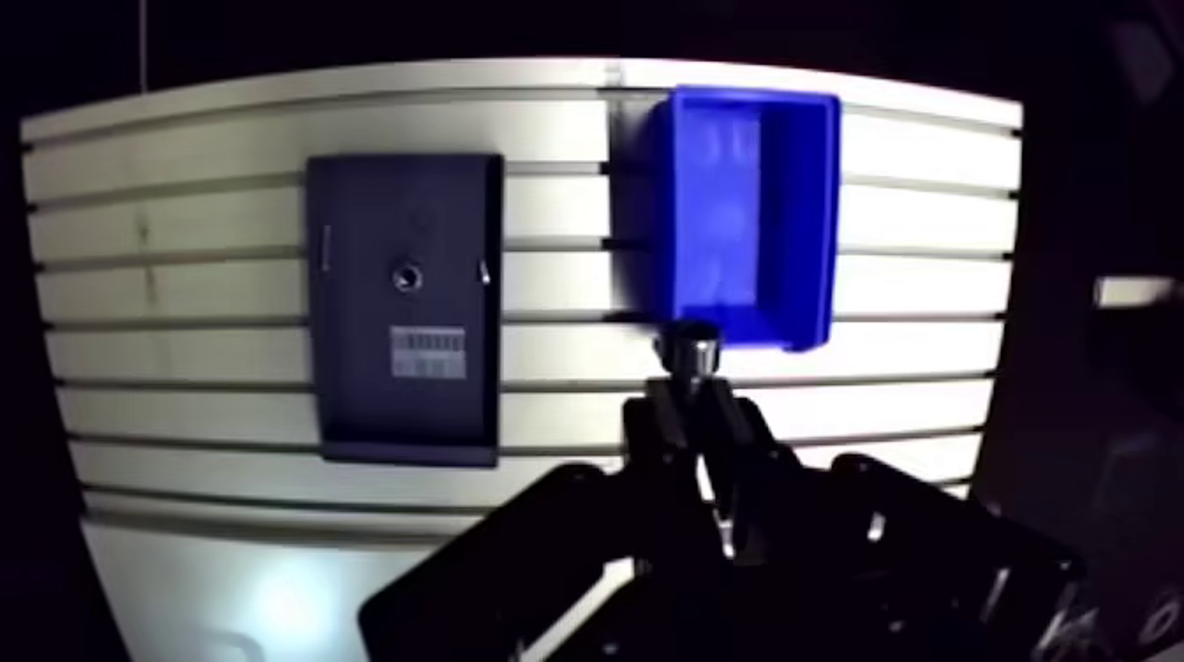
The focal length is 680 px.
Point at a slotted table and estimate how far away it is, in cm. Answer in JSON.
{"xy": [177, 425], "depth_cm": 46.7}
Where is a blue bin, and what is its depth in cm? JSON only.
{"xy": [806, 213], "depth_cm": 40.2}
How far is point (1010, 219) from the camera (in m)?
0.451
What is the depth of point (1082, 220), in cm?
132.1
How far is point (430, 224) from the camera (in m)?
0.430
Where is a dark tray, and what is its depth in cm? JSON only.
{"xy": [360, 379], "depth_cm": 45.6}
